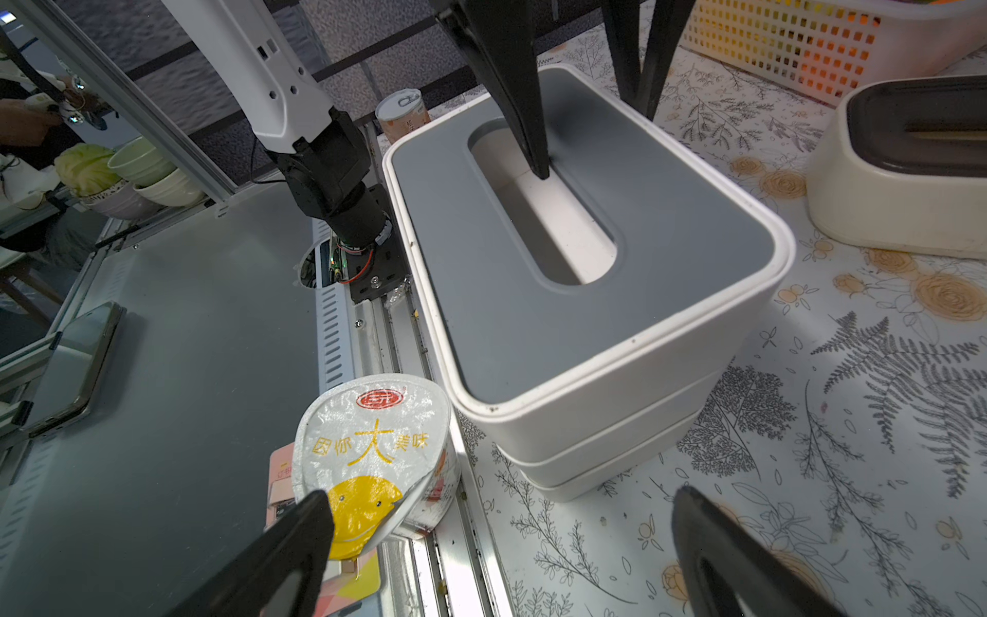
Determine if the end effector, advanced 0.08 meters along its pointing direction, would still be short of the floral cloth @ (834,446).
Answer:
Yes
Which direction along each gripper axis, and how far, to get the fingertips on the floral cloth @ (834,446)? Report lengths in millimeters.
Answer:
218 millimeters right, 86 millimeters down, 104 millimeters forward
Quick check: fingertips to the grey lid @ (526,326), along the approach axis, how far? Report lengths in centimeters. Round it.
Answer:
4 centimeters
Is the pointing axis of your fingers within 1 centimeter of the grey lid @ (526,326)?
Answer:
No
